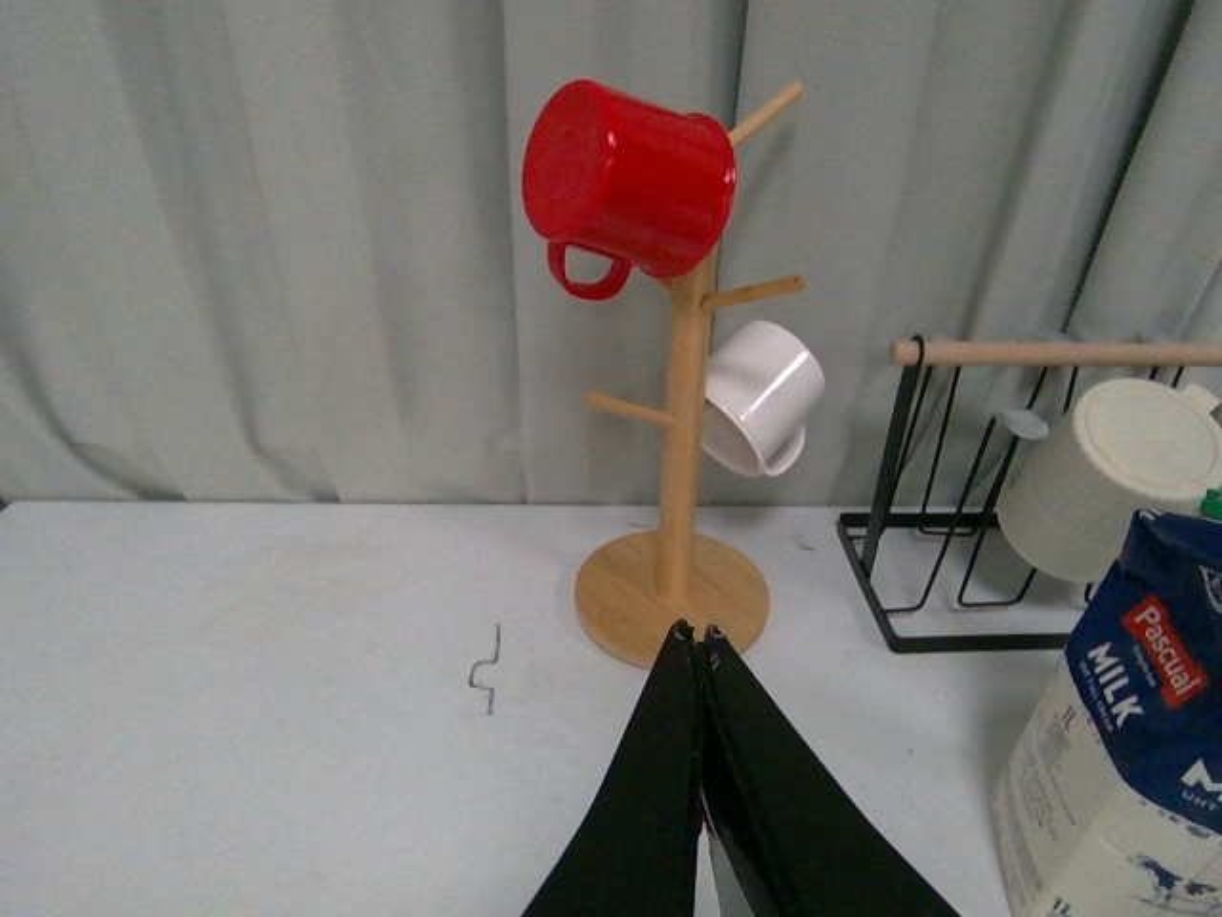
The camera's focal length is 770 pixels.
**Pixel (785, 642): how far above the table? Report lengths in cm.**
~0.0 centimeters

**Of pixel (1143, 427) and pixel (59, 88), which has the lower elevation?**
pixel (1143, 427)

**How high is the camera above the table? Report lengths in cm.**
~34.3 centimeters

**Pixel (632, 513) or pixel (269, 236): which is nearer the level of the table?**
pixel (632, 513)

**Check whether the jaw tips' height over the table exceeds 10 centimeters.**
yep

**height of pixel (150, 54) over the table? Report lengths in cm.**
~31.2 centimeters

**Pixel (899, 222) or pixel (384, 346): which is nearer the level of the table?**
pixel (384, 346)

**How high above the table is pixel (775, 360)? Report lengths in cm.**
~16.5 centimeters

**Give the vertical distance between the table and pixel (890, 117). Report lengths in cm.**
~28.8 centimeters

